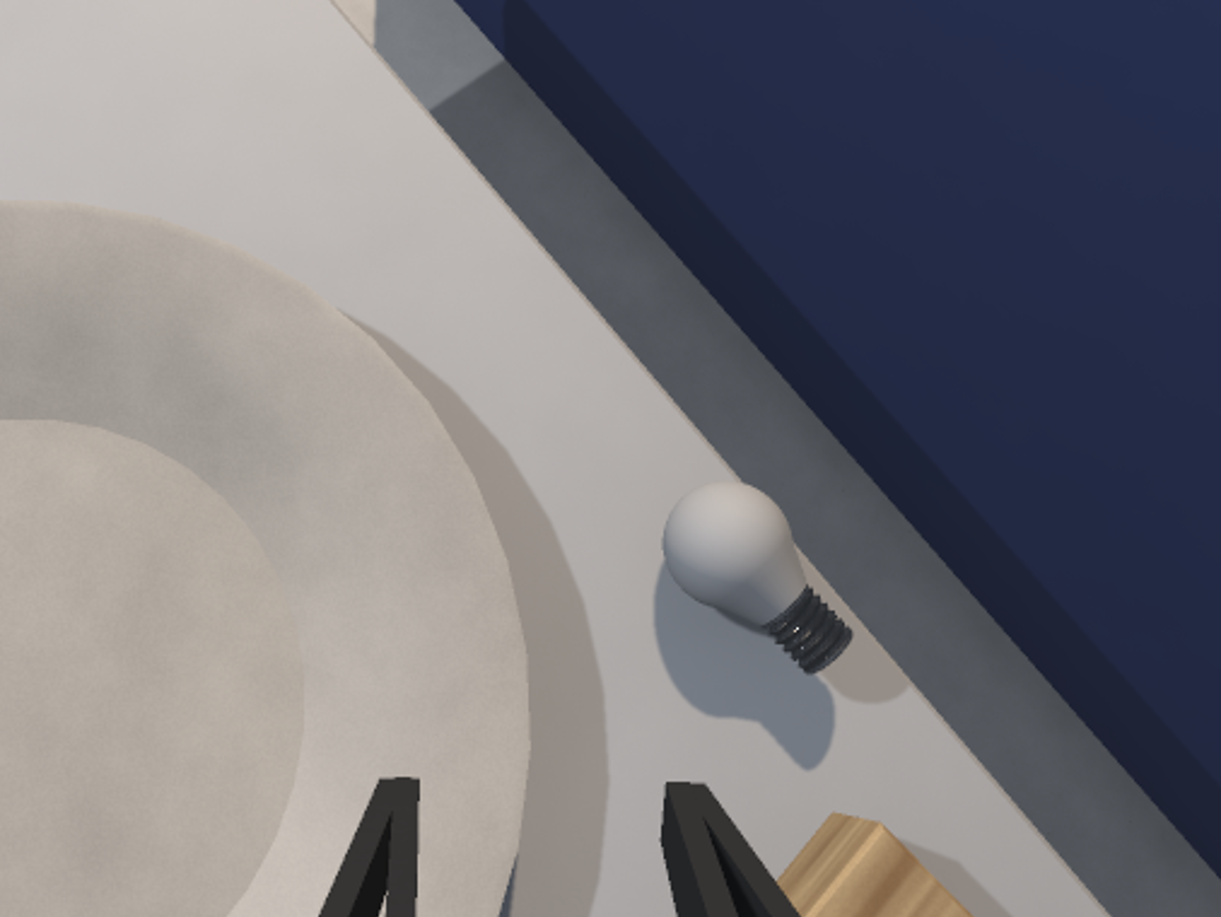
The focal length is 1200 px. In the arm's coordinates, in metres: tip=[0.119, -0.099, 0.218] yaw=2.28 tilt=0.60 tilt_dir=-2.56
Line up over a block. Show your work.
Block: pixel (879, 906)
Where the gripper would land if it went straight down: (398, 737)
Offset right in the picture ≈ 0.111 m
Offset up in the picture ≈ -0.036 m
Picture right, in the arm's axes = (cos(yaw), sin(yaw)) = (cos(2.28), sin(2.28)) = (-0.651, 0.759)
Picture up, in the arm's axes = (-sin(yaw), cos(yaw)) = (-0.759, -0.651)
Move = offset right * picture right + offset up * picture up = 0.111 * (-0.651, 0.759) + (-0.036) * (-0.759, -0.651) = (-0.045, 0.108) m
Target = tip + move = (0.119, -0.099) + (-0.045, 0.108) = (0.074, 0.009) m
Length of the move = sqrt((-0.045)^2 + 0.108^2) = 0.117 m
Lined up to begin with (within 0.02 m)? 0.117 >= 0.02, so no
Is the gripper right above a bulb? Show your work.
Bulb: pixel (751, 570)
Where the gripper would land if it went straight down: (398, 737)
Offset right in the picture ≈ 0.085 m
Offset up in the picture ≈ 0.041 m
Picture right, in the arm's axes = (cos(yaw), sin(yaw)) = (cos(2.28), sin(2.28)) = (-0.651, 0.759)
Picture up, in the arm's axes = (-sin(yaw), cos(yaw)) = (-0.759, -0.651)
Move = offset right * picture right + offset up * picture up = 0.085 * (-0.651, 0.759) + 0.041 * (-0.759, -0.651) = (-0.086, 0.038) m
Target = tip + move = (0.119, -0.099) + (-0.086, 0.038) = (0.033, -0.061) m
Length of the move = sqrt((-0.086)^2 + 0.038^2) = 0.094 m
Lined up (within 0.02 m)? 0.094 >= 0.02, so no
